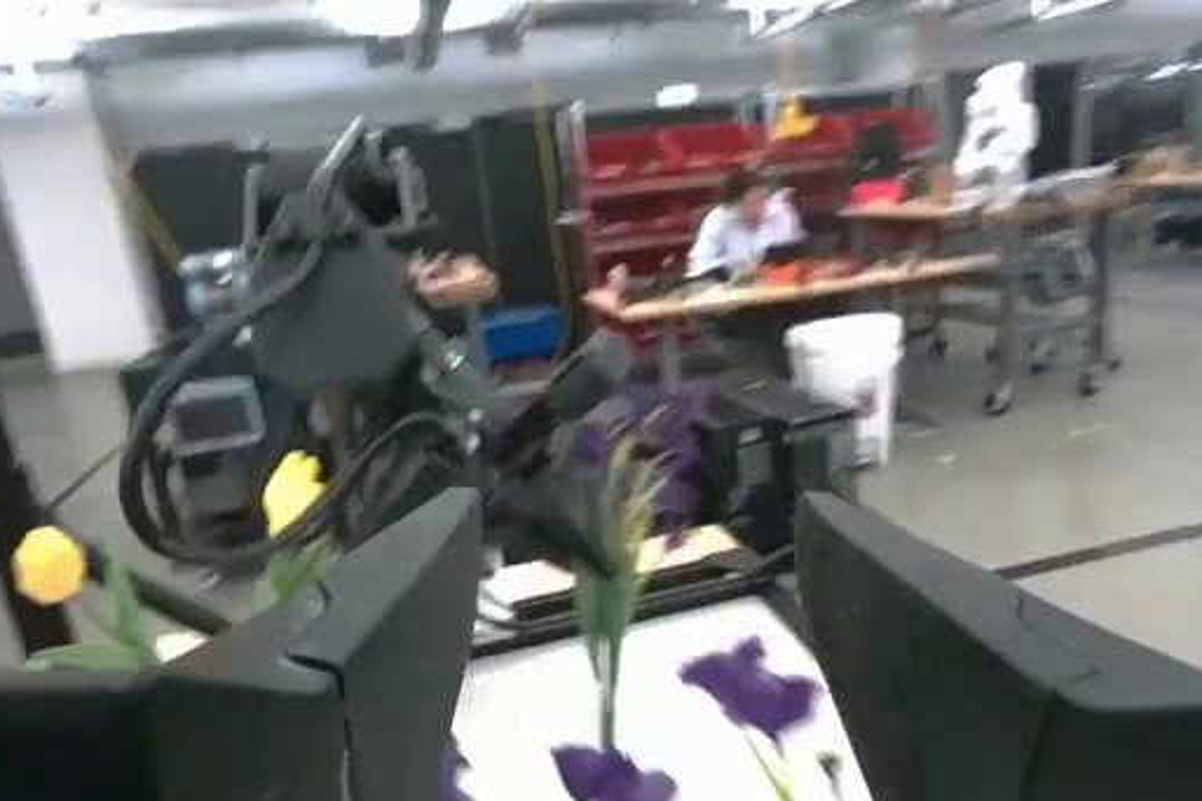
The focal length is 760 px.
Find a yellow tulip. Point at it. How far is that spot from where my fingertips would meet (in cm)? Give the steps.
Where the fingertips would meet: at (647, 517), depth ≈ 10.9 cm
Yellow tulip: at (50, 556), depth ≈ 43.9 cm
Ahead = object depth - fingertip depth = 43.9 - 10.9 = 33.0 cm
Right of the fingertips ≈ -31.8 cm
Down from the fingertips ≈ 8.0 cm
Straight-line distance = √(ahead² + right² + down²) = √(33.0² + (-31.8)² + 8.0²) = 46.5 cm
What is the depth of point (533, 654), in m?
0.806
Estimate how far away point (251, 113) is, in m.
4.585
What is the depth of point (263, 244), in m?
0.298
